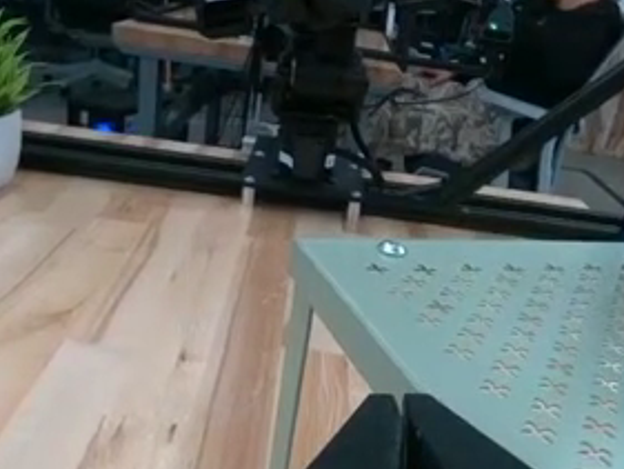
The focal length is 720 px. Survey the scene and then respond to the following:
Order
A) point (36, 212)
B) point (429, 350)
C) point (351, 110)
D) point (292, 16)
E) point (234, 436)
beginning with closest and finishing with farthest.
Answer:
point (429, 350)
point (234, 436)
point (292, 16)
point (36, 212)
point (351, 110)

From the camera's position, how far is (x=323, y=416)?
405 mm

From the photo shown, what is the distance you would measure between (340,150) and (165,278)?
25.8 cm

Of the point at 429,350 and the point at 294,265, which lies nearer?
the point at 429,350

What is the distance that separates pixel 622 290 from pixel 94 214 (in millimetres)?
505

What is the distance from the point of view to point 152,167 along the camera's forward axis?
0.74m

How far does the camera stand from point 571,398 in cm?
15.7

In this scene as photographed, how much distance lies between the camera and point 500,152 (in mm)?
682

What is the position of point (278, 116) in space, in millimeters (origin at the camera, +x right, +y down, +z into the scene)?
(-31, -112, 710)

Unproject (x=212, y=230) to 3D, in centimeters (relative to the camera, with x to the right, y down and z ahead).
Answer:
(-8.8, -0.3, 64.7)

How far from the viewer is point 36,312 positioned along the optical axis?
1.536 ft

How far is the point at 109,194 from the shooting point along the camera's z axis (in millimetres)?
693

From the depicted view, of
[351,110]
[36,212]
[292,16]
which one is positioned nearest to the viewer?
[292,16]

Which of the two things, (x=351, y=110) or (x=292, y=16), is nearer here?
(x=292, y=16)

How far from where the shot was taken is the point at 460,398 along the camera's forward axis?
0.15 meters

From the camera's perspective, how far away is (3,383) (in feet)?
1.29

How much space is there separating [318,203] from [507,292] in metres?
0.52

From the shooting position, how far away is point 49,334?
44.7cm

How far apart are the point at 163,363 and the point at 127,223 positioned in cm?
22.8

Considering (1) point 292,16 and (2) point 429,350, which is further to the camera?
(1) point 292,16

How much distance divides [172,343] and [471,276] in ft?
0.93

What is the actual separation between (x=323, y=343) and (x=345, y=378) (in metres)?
0.04

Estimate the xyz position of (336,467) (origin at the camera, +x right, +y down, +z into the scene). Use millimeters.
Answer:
(3, 25, 76)
